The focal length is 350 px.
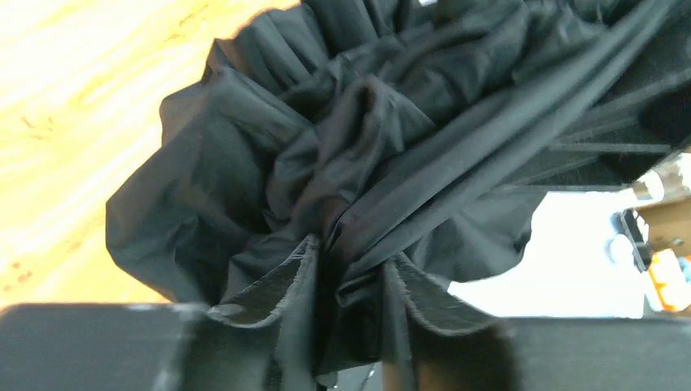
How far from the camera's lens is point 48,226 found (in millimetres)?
308

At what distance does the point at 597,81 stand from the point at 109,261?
0.38 meters

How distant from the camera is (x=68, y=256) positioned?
0.31m

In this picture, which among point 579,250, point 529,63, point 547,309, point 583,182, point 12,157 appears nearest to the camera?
point 529,63

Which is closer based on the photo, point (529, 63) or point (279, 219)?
point (529, 63)

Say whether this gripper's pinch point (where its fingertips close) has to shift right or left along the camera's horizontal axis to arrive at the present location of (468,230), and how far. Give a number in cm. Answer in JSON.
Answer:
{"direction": "right", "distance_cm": 4.8}

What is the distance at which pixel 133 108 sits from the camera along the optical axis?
1.215 feet

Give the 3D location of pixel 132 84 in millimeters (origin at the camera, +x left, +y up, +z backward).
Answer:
(237, 124, -377)

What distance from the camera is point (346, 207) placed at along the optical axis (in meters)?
0.12

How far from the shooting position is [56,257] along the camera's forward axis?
1.003 ft

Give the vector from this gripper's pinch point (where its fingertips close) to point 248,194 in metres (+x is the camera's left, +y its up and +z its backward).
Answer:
(0.045, 0.020, -0.007)

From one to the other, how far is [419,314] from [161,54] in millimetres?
446

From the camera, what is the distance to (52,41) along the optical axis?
0.35 metres

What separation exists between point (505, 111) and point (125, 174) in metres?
0.37

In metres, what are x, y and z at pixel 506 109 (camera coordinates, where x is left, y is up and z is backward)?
(-0.046, 0.027, -0.105)

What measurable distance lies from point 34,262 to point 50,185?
7.0cm

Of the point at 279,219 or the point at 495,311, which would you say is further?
the point at 495,311

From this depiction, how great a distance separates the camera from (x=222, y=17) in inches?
17.88

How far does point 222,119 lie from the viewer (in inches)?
5.69

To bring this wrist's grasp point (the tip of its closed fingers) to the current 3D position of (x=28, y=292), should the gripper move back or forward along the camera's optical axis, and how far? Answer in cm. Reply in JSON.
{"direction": "forward", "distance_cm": 14.1}

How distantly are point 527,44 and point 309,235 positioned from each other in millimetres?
102

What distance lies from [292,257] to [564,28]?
0.11 m

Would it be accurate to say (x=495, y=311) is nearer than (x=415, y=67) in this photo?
No

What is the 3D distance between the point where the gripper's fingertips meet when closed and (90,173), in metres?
0.32

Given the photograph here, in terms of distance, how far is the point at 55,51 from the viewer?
1.145ft

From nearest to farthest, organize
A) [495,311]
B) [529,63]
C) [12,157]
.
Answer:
[529,63] → [12,157] → [495,311]

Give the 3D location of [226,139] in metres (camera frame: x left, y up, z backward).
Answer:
(0.053, 0.025, -0.147)
